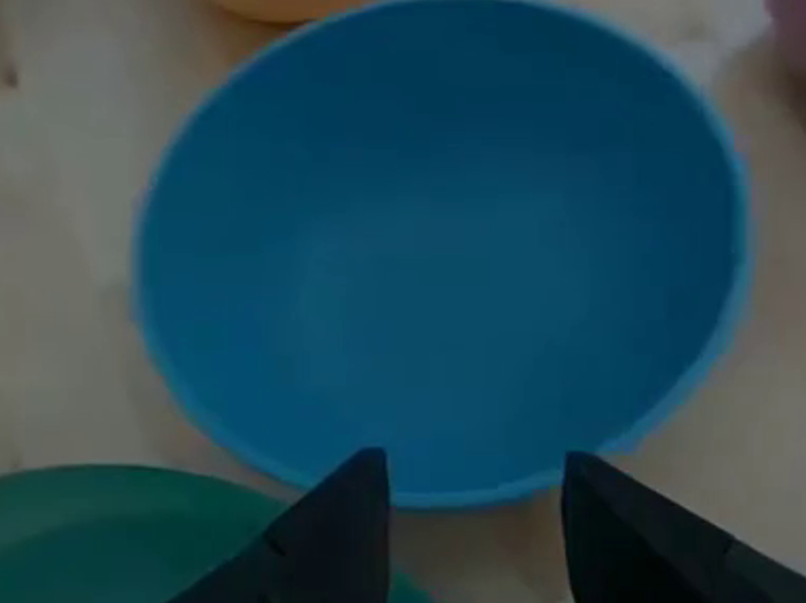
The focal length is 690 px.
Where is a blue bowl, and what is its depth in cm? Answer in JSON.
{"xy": [442, 270], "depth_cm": 22.3}
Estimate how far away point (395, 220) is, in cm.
22.9
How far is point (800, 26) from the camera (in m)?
0.217
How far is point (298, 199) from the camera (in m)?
0.218
